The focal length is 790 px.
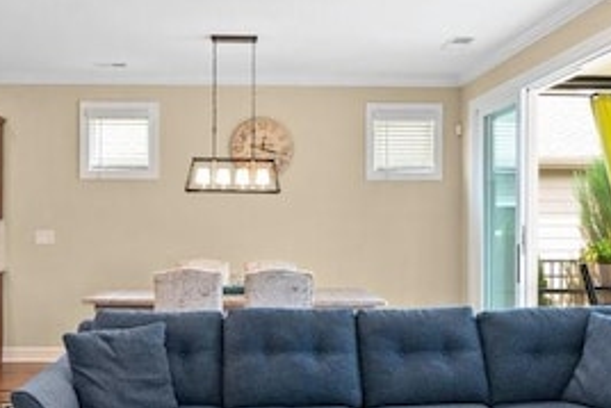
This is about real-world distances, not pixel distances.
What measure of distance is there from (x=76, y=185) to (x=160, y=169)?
2.66 feet

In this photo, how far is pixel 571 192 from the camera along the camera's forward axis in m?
8.29

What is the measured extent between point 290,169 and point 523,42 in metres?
2.41

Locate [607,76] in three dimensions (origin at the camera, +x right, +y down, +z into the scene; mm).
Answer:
(2683, -1116, 7355)

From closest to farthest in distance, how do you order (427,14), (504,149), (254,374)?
(254,374) < (427,14) < (504,149)

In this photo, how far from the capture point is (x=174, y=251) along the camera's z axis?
7.42m

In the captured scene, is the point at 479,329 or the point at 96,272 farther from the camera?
the point at 96,272

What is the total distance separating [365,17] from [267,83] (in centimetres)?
208

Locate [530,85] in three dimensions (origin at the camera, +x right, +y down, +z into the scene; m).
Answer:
(1.68, -0.87, 6.15)

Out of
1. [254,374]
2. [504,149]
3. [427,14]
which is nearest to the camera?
[254,374]

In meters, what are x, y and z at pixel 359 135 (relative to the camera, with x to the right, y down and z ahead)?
(0.50, -0.63, 7.65)

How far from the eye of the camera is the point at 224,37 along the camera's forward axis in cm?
617

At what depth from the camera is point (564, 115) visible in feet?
26.6

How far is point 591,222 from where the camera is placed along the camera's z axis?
24.5 feet

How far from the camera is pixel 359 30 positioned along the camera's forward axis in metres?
6.04

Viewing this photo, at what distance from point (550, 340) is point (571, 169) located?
503 cm

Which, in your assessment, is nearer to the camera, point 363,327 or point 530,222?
point 363,327

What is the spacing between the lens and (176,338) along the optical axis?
3.39 m

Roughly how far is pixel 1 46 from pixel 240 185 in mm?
2275

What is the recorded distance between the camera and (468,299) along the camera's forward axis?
290 inches

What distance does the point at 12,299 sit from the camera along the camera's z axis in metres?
7.27

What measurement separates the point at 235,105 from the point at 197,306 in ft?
10.5

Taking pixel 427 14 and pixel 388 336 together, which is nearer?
pixel 388 336
